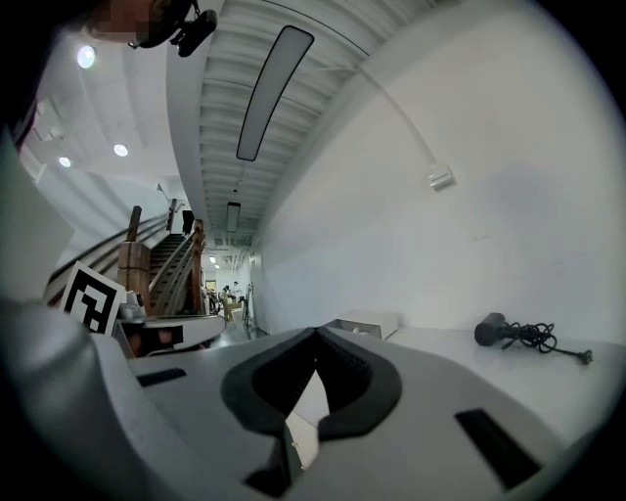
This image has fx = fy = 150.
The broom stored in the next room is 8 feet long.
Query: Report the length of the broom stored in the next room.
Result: The broom is 8 feet long.
Query: If you stretched a string from the box at 364,325 straight to the surface at 186,179, how long would it be? Measure in mm.
Result: 2372 millimetres
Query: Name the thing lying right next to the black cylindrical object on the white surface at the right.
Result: A bundled black cord
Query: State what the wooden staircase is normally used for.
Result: Walking between levels
Query: For my depth test, please say which of the surface at 381,227 and the box at 364,325 is the farther object.
Result: The surface at 381,227
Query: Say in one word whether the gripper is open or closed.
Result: Closed
Query: Say how far the surface at 438,241 is from the surface at 400,332. Measure in mm.
Result: 412 millimetres
Query: From where the camera stands, is the surface at 218,320 or the surface at 438,241 closer?
Result: The surface at 218,320
